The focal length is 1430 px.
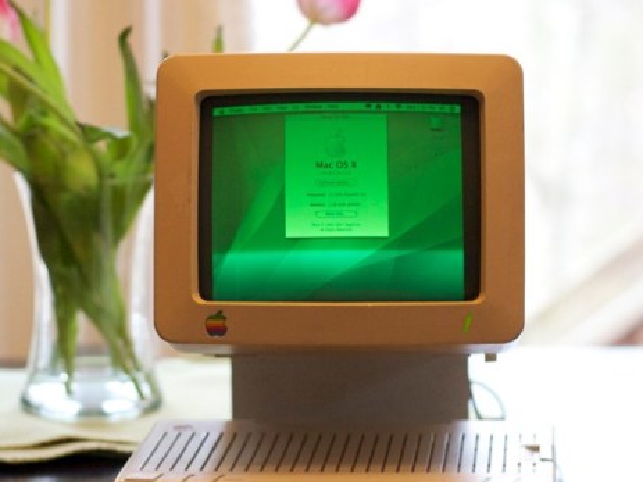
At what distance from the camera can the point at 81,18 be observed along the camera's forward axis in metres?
2.26

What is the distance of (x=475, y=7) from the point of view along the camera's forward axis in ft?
9.60

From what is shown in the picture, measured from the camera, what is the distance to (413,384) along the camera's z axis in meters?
1.19

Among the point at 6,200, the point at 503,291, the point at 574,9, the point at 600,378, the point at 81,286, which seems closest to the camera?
the point at 503,291

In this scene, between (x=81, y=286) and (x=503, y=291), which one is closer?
(x=503, y=291)

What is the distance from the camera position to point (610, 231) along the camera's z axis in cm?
332

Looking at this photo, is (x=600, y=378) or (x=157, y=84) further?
(x=600, y=378)

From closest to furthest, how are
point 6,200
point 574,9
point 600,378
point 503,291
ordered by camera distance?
point 503,291 < point 600,378 < point 6,200 < point 574,9

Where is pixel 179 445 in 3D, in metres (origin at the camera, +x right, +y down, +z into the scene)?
(-0.11, 0.16, 1.12)

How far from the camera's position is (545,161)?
3.18 m

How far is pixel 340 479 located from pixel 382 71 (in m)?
0.32

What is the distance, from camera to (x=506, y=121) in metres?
1.11

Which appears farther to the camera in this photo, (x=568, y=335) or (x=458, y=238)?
(x=568, y=335)

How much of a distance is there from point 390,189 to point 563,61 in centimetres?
211

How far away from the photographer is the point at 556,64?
10.3 feet

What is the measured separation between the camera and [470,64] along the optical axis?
1.12 meters

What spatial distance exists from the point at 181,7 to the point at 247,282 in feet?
3.92

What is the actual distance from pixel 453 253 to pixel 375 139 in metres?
0.11

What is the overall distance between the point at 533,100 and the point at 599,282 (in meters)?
0.51

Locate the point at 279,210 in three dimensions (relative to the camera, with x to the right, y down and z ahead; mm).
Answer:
(-33, -24, 1122)

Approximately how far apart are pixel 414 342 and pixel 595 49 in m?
2.23

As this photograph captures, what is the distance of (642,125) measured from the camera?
3.27m

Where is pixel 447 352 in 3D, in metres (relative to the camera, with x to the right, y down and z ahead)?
(0.10, 0.09, 1.12)
